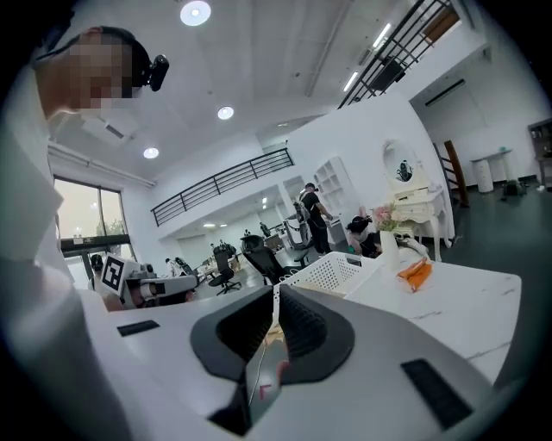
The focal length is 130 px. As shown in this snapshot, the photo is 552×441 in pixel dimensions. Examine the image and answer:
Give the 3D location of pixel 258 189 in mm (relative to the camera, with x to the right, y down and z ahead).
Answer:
(-654, -1123, 4411)

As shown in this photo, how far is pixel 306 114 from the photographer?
445.5cm

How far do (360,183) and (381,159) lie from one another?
67.2cm

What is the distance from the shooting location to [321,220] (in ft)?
7.748

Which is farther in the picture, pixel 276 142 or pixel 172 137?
pixel 276 142

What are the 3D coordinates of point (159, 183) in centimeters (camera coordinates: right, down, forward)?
(-458.6, -154.4, 398.5)

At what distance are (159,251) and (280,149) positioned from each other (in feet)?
19.631

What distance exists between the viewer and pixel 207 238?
5.502 metres

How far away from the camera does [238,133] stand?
440.5cm

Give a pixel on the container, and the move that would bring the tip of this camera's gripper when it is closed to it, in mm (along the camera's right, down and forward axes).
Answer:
(331, 274), offset (246, 176, 422)

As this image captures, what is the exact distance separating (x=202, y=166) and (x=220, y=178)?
0.945 meters

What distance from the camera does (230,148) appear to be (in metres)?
4.377

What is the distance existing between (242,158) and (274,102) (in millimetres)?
2677

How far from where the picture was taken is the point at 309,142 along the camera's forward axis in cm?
309.8

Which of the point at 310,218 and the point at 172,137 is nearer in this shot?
the point at 310,218

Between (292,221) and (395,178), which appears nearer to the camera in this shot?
(395,178)

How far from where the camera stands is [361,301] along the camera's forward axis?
28.5 centimetres

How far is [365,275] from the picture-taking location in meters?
0.377
